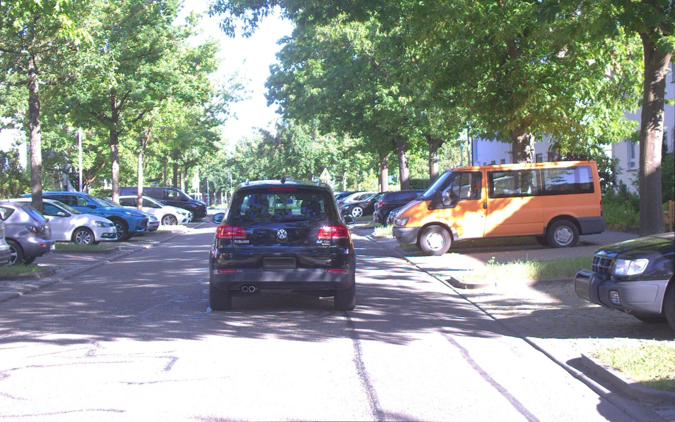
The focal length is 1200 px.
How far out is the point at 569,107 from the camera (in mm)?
28024

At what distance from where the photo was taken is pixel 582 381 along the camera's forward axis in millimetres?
9781

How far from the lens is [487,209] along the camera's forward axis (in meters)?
27.4

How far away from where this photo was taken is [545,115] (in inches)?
1133

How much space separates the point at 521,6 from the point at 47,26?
11.6 metres

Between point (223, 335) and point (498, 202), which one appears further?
point (498, 202)

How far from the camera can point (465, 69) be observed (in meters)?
30.1

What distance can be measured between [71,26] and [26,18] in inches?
85.6

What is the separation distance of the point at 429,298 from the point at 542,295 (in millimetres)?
1572

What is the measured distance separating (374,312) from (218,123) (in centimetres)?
6229

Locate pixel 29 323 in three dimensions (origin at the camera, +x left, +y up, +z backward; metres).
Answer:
(3.70, -1.39, -14.54)

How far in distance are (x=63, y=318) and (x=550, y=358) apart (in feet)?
21.7

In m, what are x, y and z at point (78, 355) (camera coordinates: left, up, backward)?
(2.40, -1.38, -11.28)

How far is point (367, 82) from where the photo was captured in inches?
1979

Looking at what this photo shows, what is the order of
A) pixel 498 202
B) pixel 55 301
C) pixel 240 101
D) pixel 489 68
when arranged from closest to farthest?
pixel 55 301 < pixel 498 202 < pixel 489 68 < pixel 240 101

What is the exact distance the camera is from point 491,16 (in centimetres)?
2660

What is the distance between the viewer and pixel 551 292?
17.0 meters

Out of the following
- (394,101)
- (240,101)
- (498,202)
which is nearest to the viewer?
(498,202)

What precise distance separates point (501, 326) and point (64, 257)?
16651mm

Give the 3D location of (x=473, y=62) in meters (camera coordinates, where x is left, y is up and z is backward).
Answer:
(-3.41, 3.55, -29.72)

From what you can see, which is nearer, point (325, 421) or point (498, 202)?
point (325, 421)

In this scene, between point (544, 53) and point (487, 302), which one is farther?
point (544, 53)

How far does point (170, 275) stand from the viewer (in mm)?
21229
